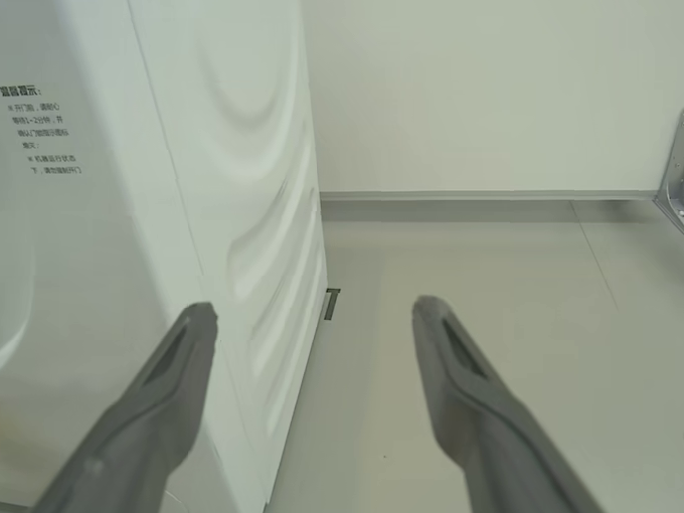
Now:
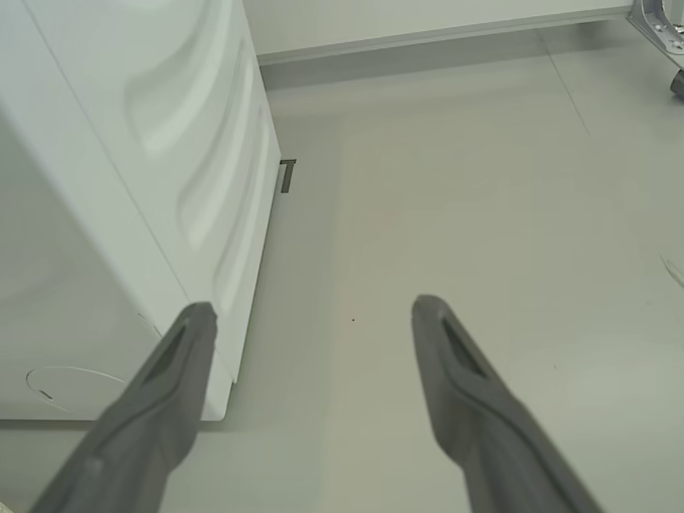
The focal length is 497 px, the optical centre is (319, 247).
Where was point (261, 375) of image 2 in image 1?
[289, 503]
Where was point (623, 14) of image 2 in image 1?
[649, 197]
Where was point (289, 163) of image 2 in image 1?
[333, 292]
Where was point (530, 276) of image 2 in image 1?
[556, 438]
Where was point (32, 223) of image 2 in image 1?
[143, 353]
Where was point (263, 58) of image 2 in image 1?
[325, 198]
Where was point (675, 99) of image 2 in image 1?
out of view
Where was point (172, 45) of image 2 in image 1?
[265, 204]
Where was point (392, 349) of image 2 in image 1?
[419, 495]
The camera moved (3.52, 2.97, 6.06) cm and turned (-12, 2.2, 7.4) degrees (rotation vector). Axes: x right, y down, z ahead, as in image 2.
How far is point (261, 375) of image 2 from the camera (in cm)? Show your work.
In image 1: (289, 503)
Lens distortion: small
With the camera's turn undone = (289, 503) rotated by (12, -2.2, -7.4) degrees = (297, 386)
Parallax in x = 297 - 261 = 36 px
Pixels from centre = 297 - 319 = -22 px
Depth = (focal length * move right - pixels from centre * move ahead) / parallax = (497 * 3.52 - (-22) * 6.06) / 36 = (1749.44 - (-133.32)) / 36 = 1882.76 / 36 = 52.3 cm
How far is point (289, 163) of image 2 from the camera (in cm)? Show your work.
In image 1: (333, 292)
Lens distortion: small
With the camera's turn undone = (333, 292) rotated by (12, -2.2, -7.4) degrees = (313, 187)
Parallax in x = 313 - 289 = 24 px
Pixels from centre = 313 - 319 = -6 px
Depth = (focal length * move right - pixels from centre * move ahead) / parallax = (497 * 3.52 - (-6) * 6.06) / 24 = (1749.44 - (-36.36)) / 24 = 1785.8 / 24 = 74.4 cm
